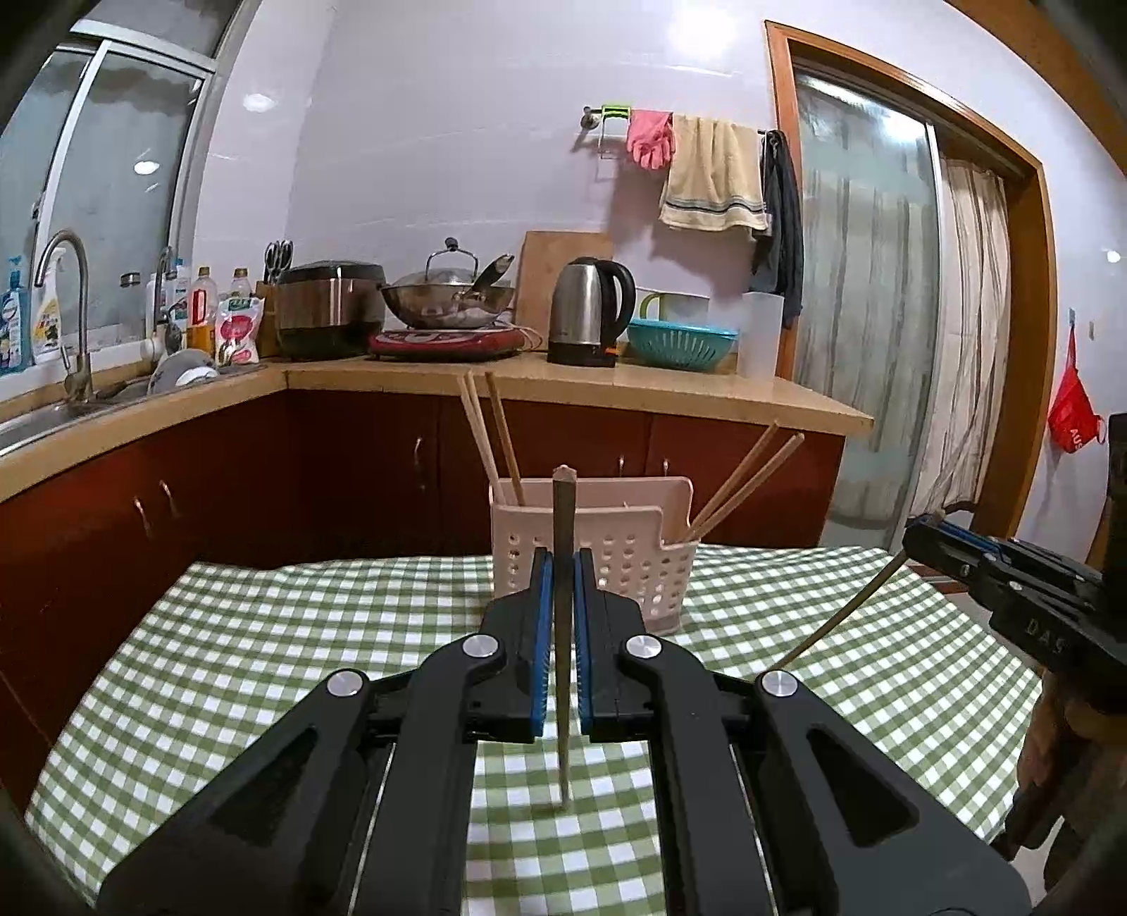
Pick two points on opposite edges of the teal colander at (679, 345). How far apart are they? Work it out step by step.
Physical size ≈ 23.3 cm
Endpoints: (628, 338), (727, 353)
Size in the image = √((727 - 628)² + (353 - 338)²) = 100 px
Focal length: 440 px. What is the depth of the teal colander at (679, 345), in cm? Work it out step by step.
Depth = focal length · physical size / size in the image = 440 · 23.3 / 100 = 102.5 cm
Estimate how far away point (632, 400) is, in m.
0.674
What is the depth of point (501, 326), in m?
1.008
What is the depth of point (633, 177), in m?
1.064
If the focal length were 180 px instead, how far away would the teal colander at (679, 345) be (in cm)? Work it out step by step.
Depth = focal length · physical size / size in the image = 180 · 23.3 / 100 = 41.9 cm
